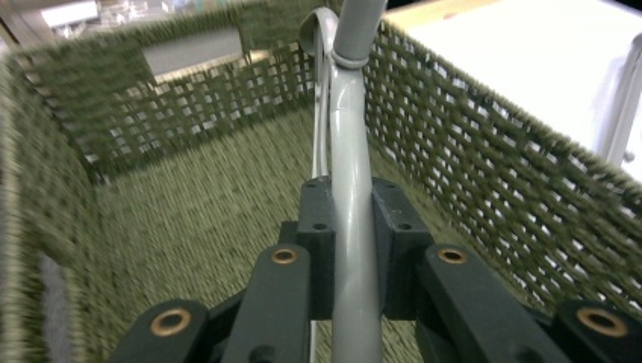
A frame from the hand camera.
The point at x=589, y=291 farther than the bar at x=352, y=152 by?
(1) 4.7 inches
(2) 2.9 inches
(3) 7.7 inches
(2) 2.9 inches
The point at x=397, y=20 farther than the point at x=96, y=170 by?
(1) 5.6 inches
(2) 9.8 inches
(2) 9.8 inches
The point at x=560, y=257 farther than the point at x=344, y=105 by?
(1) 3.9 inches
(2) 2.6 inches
(2) 2.6 inches
